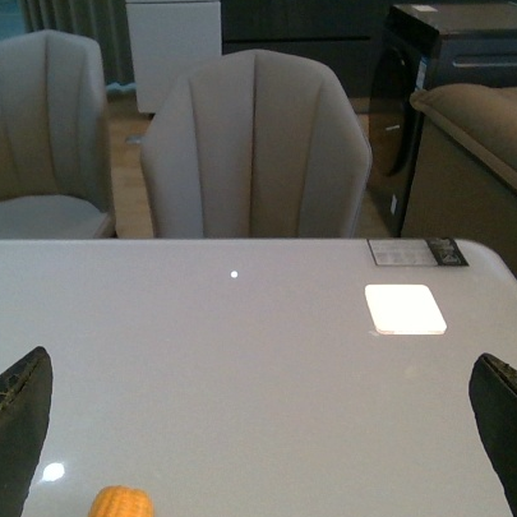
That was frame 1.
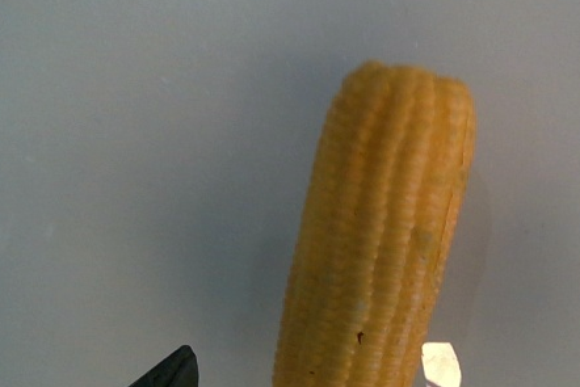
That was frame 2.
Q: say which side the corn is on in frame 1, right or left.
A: left
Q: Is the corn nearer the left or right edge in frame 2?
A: right
